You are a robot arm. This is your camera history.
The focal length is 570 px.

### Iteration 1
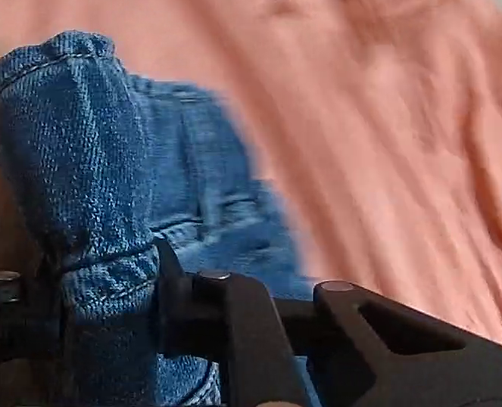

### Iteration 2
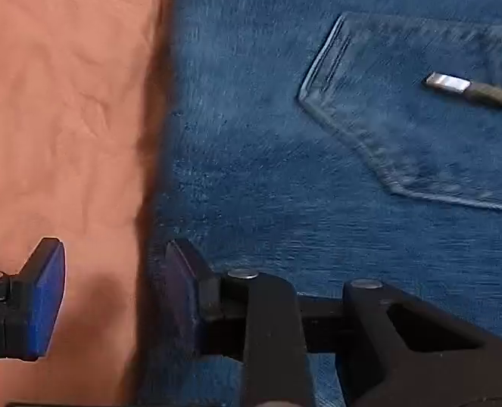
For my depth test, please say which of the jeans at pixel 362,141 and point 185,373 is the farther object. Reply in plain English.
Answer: Farther: the jeans at pixel 362,141
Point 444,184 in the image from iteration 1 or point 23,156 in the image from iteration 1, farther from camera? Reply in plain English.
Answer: Point 444,184 in the image from iteration 1 is more distant.
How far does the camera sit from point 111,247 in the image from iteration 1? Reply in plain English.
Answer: Depth: 118 mm.
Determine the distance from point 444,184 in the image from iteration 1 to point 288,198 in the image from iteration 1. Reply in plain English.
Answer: Close to 404 mm.
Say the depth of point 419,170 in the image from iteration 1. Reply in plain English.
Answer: 599 mm from the camera.
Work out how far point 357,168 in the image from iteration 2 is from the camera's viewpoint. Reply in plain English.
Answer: Its depth is about 205 mm.
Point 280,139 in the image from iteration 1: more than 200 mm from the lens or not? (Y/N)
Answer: Y.
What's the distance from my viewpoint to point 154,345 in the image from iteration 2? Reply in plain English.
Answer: Roughly 176 mm.
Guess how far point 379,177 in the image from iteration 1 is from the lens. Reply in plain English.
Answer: Its depth is about 506 mm.
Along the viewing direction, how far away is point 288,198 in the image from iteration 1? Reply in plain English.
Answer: It's about 353 mm away.
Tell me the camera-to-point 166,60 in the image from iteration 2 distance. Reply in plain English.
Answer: 240 mm or so.
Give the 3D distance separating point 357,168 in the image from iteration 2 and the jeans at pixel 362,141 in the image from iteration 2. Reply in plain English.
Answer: It comes to 15 mm.
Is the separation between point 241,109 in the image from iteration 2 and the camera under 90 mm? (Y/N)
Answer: N.
